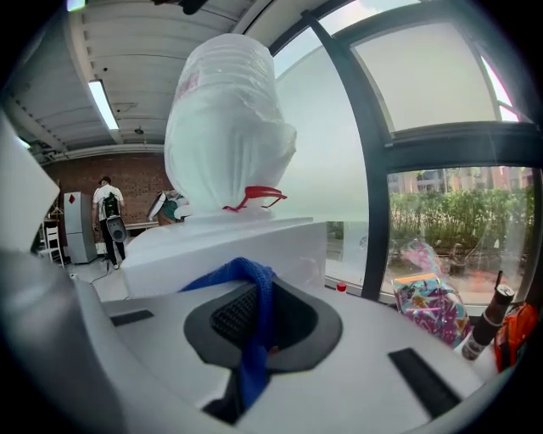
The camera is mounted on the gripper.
Prompt: Checking: how far is the cloth at column 265, row 309 from my camera right now? Round it.
Response: 4 inches

Prompt: What distance is there between the spot at column 252, row 163 and the cloth at column 265, row 309? Round it.
Response: 6 inches

Prompt: Say how far the spot at column 184, row 153 is from the spot at column 314, row 218. Round it.
Response: 29 inches

